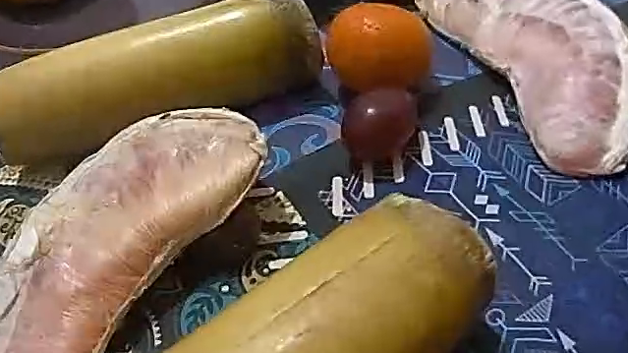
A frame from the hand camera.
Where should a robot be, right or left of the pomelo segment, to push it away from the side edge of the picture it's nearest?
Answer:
Left
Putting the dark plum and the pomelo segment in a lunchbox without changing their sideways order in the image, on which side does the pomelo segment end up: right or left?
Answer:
Left
